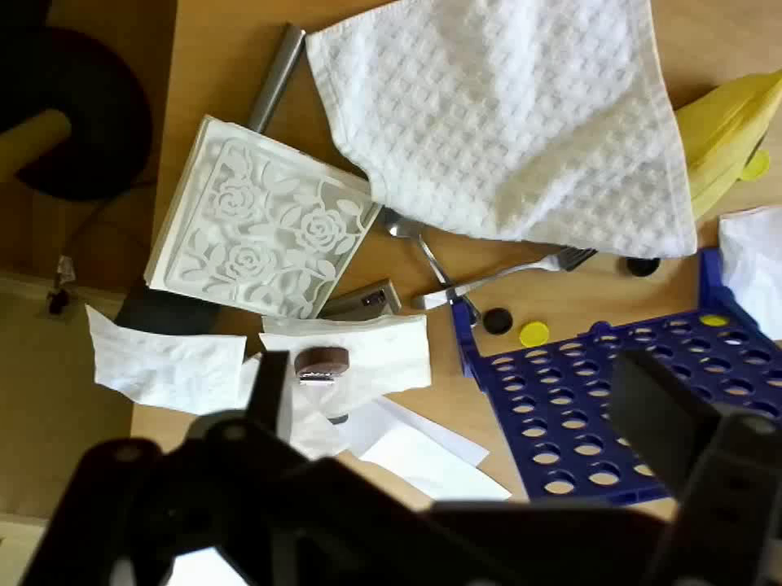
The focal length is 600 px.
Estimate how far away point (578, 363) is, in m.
0.560
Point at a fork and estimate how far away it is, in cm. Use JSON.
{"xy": [564, 261], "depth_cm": 62.1}
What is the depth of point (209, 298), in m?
0.581
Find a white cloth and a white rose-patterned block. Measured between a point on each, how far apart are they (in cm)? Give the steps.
White cloth: pixel (496, 98), depth ~ 52.9 cm
White rose-patterned block: pixel (271, 214), depth ~ 53.7 cm
Gap in the image plane ~ 22.4 cm
Depth gap = 53.7 - 52.9 = 0.8 cm
Distance = sqrt(gap in the image plane**2 + depth gap**2) = sqrt(22.4**2 + 0.8**2) = 22.4 cm
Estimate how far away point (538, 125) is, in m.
0.550
